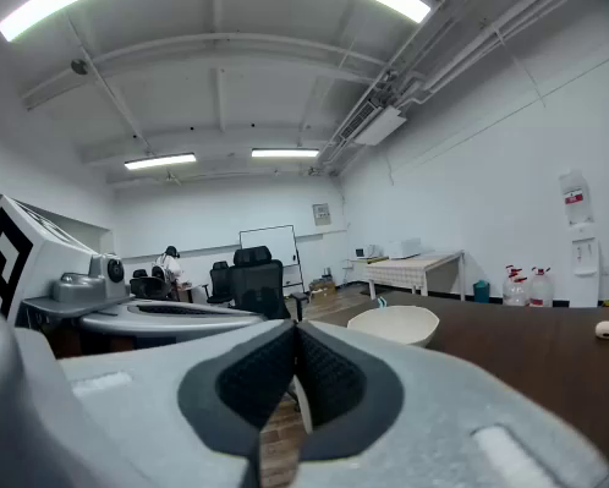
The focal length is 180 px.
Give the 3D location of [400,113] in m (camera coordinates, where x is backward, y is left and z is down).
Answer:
(-2.386, -1.558, -2.036)

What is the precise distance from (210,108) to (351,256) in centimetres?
459.5

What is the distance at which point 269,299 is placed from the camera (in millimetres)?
1668

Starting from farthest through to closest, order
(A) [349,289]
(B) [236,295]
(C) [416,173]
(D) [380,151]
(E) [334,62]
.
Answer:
(A) [349,289]
(D) [380,151]
(C) [416,173]
(E) [334,62]
(B) [236,295]

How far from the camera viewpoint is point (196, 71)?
5.381 feet

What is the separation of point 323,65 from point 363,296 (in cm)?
408.0

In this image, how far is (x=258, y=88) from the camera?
2.223m

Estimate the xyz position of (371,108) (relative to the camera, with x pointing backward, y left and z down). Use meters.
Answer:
(-2.356, -1.050, -2.045)

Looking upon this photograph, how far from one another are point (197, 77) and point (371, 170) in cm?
370.5

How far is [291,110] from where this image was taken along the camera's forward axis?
9.233 ft

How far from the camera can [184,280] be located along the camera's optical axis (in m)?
3.512

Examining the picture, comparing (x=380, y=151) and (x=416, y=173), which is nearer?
(x=416, y=173)

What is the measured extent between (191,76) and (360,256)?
4.431 meters

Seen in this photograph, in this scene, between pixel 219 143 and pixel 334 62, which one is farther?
pixel 219 143

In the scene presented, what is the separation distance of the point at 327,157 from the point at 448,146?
2730 mm

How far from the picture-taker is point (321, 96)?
2508 millimetres

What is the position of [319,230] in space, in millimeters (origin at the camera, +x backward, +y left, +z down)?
(-4833, -402, -349)

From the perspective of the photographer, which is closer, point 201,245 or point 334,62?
point 334,62

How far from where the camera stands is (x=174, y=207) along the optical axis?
3676mm

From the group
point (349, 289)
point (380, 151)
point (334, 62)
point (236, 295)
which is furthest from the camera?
point (349, 289)

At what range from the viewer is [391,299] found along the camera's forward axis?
1065 millimetres

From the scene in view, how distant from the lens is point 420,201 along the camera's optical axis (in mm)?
2849

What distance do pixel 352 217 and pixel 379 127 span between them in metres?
2.392
